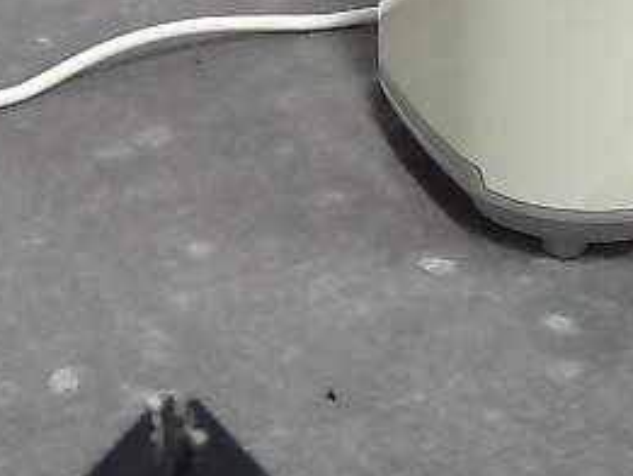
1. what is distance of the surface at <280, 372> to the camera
31.9 centimetres
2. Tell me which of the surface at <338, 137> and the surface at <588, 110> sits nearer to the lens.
the surface at <588, 110>
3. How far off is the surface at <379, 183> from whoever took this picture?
40.3 centimetres
